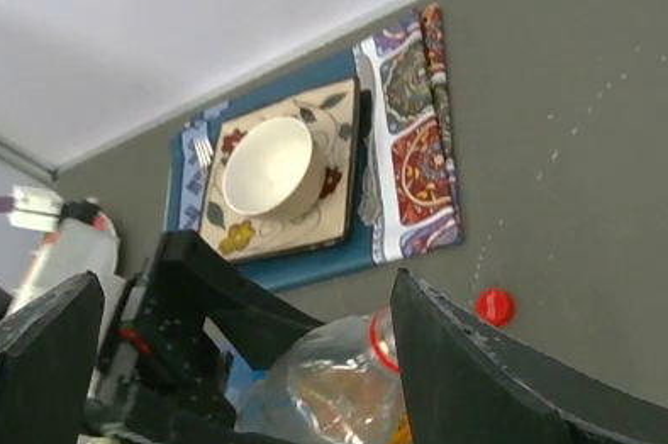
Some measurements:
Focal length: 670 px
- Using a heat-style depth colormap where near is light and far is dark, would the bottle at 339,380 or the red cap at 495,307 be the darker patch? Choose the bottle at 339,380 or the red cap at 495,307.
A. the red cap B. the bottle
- A.
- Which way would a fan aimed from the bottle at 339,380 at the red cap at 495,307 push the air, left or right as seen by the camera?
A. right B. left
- A.
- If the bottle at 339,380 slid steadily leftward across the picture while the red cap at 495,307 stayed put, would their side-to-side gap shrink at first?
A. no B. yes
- A.
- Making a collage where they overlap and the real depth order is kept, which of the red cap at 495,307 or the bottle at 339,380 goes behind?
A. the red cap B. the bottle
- A.
